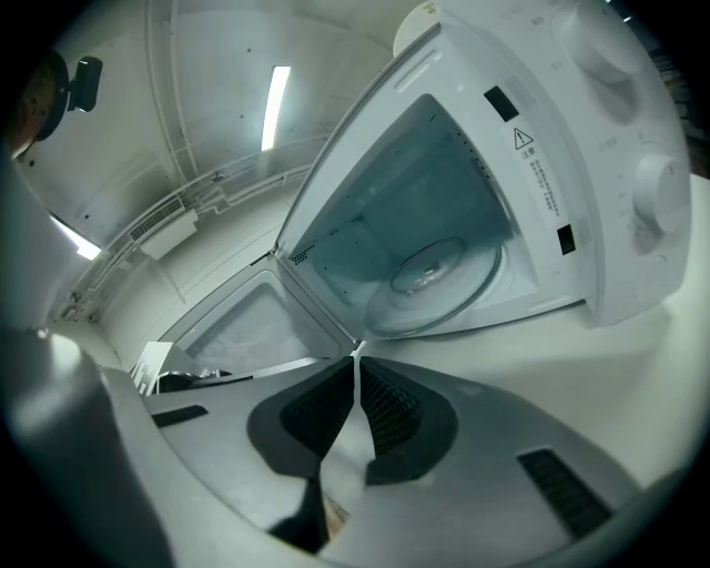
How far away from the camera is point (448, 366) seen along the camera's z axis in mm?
169

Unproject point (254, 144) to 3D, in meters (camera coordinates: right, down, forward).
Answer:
(-1.664, -2.195, 2.030)

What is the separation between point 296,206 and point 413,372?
0.20m

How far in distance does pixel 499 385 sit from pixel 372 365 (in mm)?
131

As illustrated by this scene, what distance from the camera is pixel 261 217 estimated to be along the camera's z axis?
2793 mm

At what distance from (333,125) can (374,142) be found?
4.19 metres

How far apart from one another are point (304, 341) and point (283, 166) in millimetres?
3550

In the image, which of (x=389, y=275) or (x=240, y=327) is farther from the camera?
(x=389, y=275)

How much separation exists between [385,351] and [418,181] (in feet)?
1.14

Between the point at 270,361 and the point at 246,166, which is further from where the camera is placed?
the point at 246,166

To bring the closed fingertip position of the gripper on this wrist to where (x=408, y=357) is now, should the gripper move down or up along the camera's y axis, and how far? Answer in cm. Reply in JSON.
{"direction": "down", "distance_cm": 6.2}

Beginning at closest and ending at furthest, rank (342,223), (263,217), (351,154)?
(351,154)
(342,223)
(263,217)

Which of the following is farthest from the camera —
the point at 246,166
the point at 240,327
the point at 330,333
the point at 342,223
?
the point at 246,166

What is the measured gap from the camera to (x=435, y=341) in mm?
215

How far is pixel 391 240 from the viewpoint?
44.7 centimetres

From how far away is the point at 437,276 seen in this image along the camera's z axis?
261mm

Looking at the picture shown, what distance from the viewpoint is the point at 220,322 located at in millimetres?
199

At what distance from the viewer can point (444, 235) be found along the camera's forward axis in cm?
35.9

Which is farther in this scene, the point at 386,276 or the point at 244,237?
the point at 244,237

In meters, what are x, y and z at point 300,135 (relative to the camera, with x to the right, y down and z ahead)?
(-1.079, -2.731, 2.513)

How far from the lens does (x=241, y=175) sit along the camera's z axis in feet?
7.25

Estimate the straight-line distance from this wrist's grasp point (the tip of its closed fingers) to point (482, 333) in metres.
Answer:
0.17

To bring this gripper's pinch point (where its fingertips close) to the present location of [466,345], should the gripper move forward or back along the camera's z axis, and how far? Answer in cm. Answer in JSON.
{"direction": "forward", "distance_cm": 6.7}

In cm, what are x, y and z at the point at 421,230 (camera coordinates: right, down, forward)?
(15.6, -12.1, 38.5)

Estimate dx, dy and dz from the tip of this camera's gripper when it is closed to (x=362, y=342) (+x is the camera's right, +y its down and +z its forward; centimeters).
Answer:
(1.8, 8.2, 24.0)

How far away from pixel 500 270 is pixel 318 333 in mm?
279

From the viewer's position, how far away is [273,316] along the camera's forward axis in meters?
0.25
